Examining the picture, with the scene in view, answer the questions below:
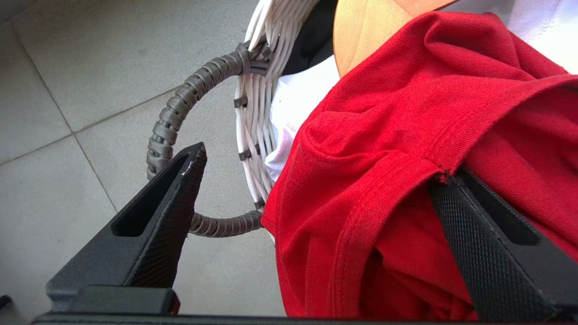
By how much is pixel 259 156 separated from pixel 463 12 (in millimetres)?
154

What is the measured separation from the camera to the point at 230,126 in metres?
0.59

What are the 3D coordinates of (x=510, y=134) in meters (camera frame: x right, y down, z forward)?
(0.085, -0.012, 0.112)

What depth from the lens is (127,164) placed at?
0.66 metres

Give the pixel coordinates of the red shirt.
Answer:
[407, 135]

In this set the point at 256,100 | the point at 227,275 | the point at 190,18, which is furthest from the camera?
the point at 227,275

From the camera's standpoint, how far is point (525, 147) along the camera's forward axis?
0.11m

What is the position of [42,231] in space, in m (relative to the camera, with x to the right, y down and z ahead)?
(-0.678, 0.183, 0.795)

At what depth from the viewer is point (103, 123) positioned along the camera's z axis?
629 millimetres

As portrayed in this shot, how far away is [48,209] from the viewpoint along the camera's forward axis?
756mm

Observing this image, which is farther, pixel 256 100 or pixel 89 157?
pixel 89 157

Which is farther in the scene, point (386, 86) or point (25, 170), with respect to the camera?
point (25, 170)

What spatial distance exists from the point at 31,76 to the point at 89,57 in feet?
0.52

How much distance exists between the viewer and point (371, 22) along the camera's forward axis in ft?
0.55

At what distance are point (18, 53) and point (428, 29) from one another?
31.68 inches

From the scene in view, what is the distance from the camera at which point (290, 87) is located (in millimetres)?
211

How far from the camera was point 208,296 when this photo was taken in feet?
2.44

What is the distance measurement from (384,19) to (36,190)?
0.92 metres
